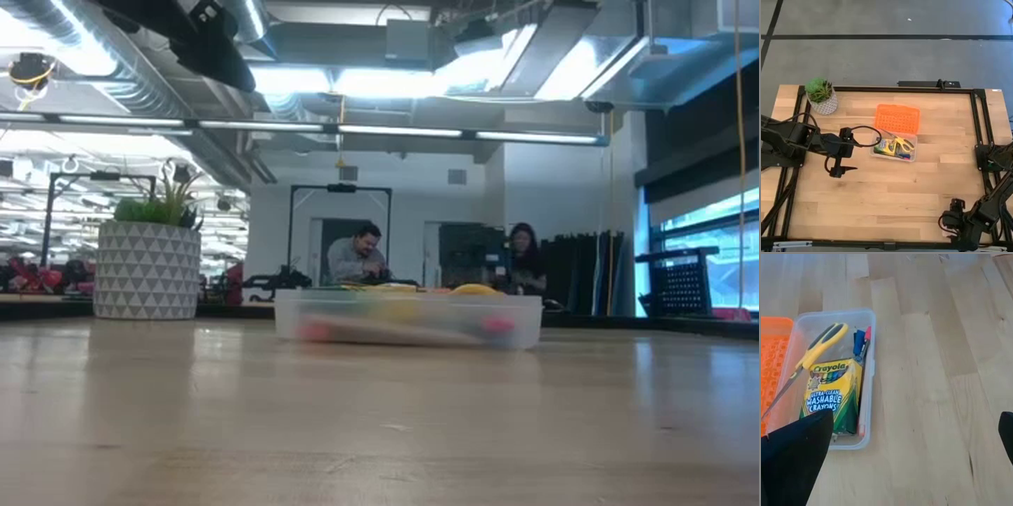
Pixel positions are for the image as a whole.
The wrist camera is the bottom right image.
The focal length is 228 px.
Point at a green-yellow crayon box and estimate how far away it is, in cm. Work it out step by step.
Pixel: (832, 394)
Opposite edges: (805, 392), (859, 397)
Span in the image = sqrt((859 - 805)^2 + (397 - 392)^2) = 54 px
Actual span ≈ 7.5 cm
Distance from the camera = focal length * actual span / span in the image = 228 * 7.5 / 54 = 31.7 cm
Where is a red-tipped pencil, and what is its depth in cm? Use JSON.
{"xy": [867, 333], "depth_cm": 35.4}
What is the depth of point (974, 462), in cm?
27.4
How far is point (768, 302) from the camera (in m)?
0.444
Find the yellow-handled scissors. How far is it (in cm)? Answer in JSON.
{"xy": [813, 351], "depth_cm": 33.9}
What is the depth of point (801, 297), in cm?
44.0
